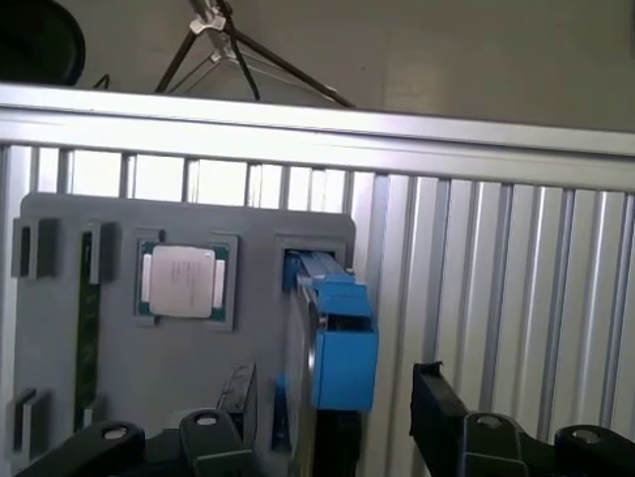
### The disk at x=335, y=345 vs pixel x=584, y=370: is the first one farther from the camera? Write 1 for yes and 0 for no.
0

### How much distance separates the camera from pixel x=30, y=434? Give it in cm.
30cm

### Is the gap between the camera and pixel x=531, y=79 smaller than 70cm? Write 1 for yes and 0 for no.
0

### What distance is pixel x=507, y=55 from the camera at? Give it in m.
1.14m

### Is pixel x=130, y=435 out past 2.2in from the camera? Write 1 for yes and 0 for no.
1

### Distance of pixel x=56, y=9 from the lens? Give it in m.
1.07m

